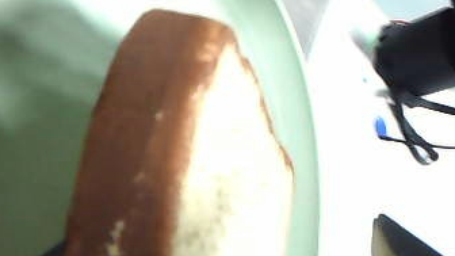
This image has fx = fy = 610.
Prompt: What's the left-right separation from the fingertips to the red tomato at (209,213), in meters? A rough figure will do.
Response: no red tomato in this image

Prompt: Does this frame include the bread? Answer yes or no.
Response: yes

